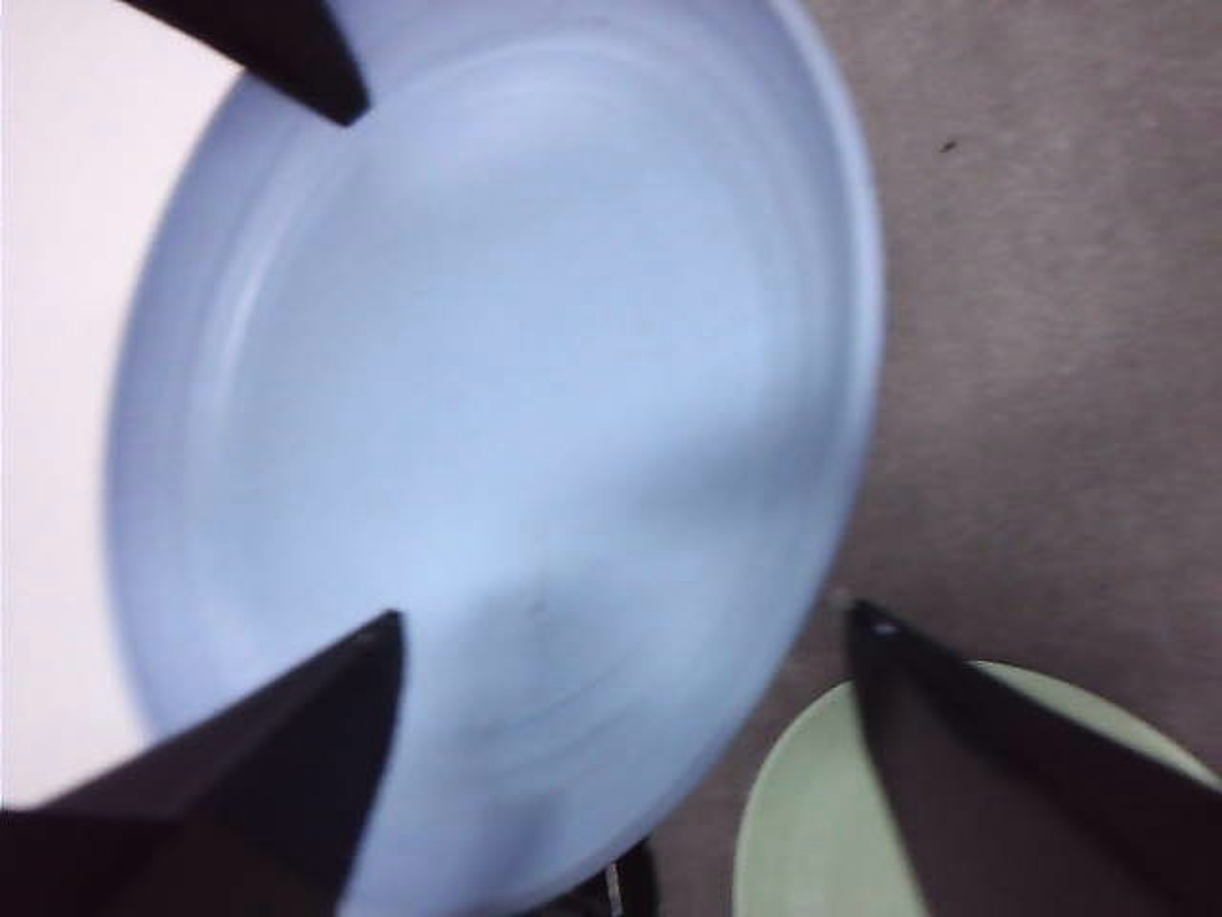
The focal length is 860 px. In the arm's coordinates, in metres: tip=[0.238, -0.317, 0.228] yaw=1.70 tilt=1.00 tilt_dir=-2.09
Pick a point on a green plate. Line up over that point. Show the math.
Green plate: at (821, 854)
Where the gripper would land: (719, 633)
Gap right in the image ≈ -0.128 m, ignoring height (the point only appears right of the landing spot because of the viewpoint)
Gap up in the image ≈ -0.088 m
Image right, in the arm's axes = (cos(yaw), sin(yaw)) = (cos(1.70), sin(1.70)) = (-0.129, 0.992)
Image up, in the arm's axes = (-sin(yaw), cos(yaw)) = (-0.992, -0.129)
Move = gap right · image right + gap up · image up = -0.128 · (-0.129, 0.992) + (-0.088) · (-0.992, -0.129) = (0.104, -0.116) m
Goal = tip + move = (0.238, -0.317) + (0.104, -0.116) = (0.342, -0.433) m
Length of the move = √(0.104² + (-0.116)²) = 0.156 m
Already lined up (within 0.02 m)? 0.156 ≥ 0.02, so no
